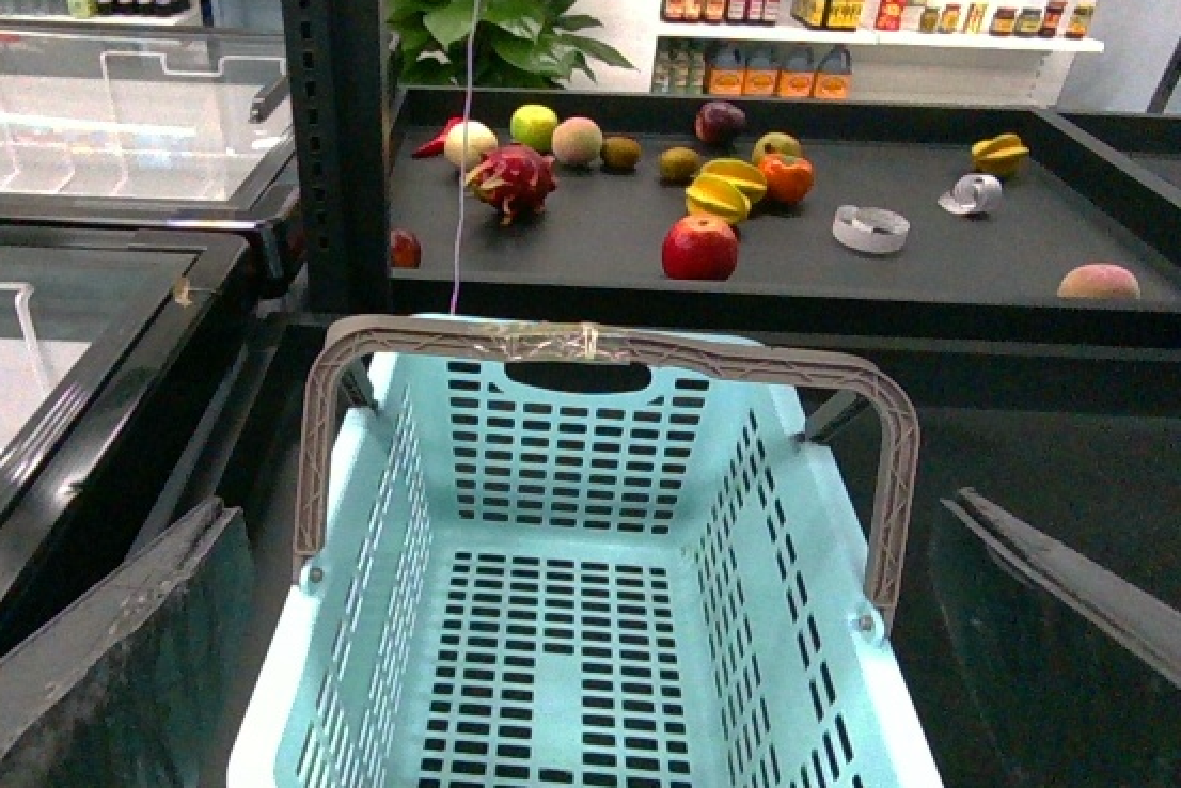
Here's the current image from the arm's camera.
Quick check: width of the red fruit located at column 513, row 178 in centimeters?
11.4 centimeters
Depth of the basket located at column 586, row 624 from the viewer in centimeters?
64.8 centimeters
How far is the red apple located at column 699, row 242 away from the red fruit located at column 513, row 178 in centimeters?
29.8 centimeters
